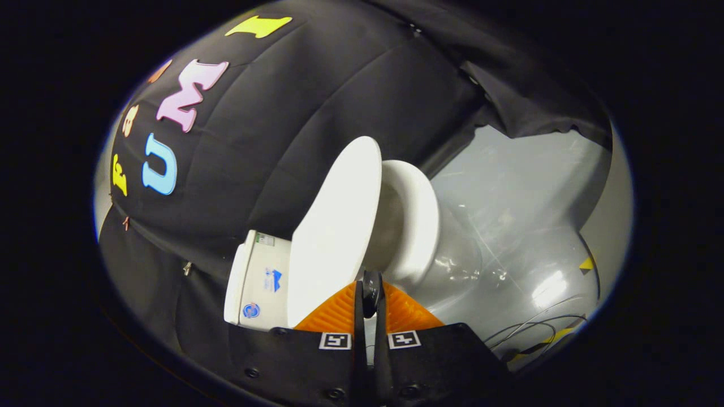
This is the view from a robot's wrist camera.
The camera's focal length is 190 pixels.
**Question:** How much further from the lens than the white tank at (257, 282) is the point at (222, 168)?
**Answer:** Something like 18.8 centimetres.

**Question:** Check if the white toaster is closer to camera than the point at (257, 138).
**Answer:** No white toaster in view, so I can't say.

